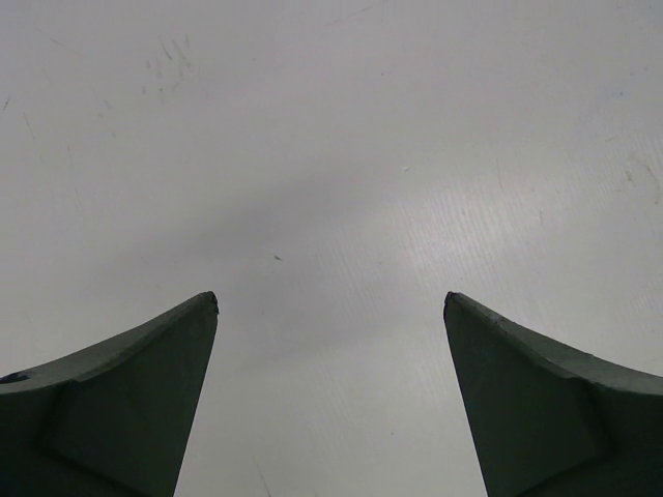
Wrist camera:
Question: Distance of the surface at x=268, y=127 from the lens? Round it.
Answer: Depth: 35 centimetres.

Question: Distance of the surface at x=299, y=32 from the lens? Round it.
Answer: Depth: 35 centimetres.

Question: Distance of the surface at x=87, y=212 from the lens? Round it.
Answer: Depth: 37 centimetres.

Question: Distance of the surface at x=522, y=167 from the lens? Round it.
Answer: Depth: 34 centimetres.

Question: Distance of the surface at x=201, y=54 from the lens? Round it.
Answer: Depth: 35 centimetres.

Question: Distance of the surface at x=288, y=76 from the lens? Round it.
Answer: Depth: 35 centimetres.

